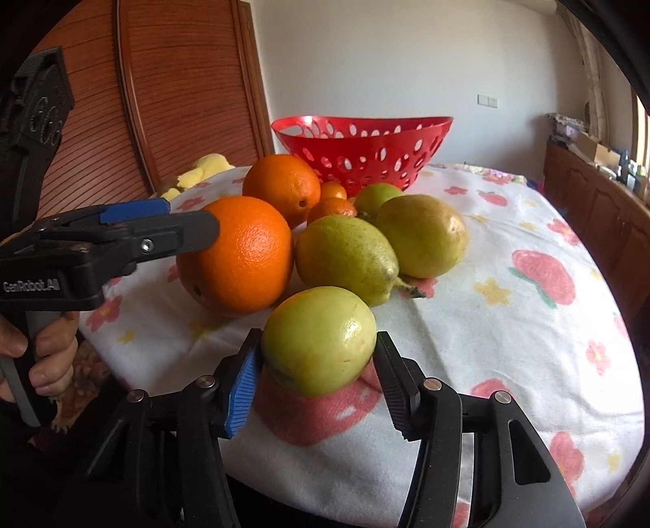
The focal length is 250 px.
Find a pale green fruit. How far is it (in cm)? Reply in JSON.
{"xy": [319, 338], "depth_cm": 8.7}
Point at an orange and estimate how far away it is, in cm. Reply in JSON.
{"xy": [242, 273], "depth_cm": 12.9}
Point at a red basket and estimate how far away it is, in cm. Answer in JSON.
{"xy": [353, 152], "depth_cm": 22.5}
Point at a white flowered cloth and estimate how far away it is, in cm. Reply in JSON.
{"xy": [524, 318], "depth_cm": 13.1}
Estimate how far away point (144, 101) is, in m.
0.579
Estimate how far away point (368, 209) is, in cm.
20.4
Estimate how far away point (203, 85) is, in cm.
79.7
